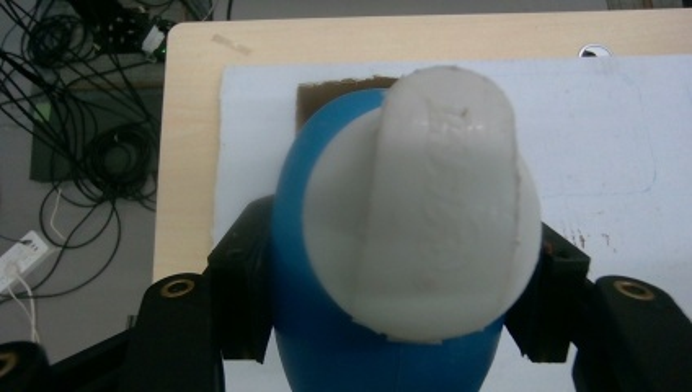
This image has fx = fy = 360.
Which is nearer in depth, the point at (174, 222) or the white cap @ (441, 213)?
The white cap @ (441, 213).
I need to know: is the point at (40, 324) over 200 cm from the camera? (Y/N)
N.
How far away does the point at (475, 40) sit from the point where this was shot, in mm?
529 mm.
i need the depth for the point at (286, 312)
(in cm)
7.8 cm.
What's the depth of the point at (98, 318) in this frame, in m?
1.082 m.
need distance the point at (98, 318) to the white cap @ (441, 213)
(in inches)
52.7 in.
